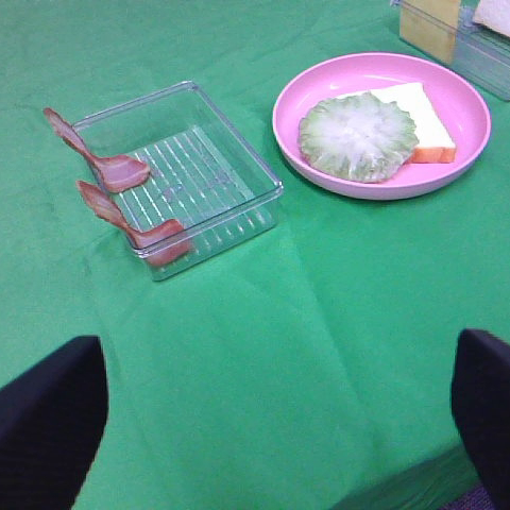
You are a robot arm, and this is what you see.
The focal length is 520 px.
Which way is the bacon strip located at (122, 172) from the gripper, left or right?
My answer: left.
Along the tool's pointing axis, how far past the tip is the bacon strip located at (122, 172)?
40.5 cm in the pointing direction.
